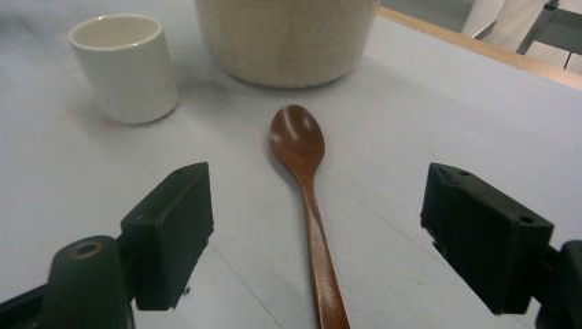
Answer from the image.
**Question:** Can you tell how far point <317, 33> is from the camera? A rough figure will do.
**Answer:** Roughly 0.24 meters.

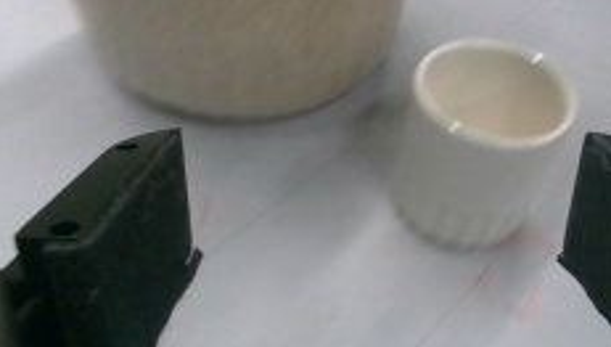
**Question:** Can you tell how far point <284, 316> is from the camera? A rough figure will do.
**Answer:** Roughly 0.23 meters.

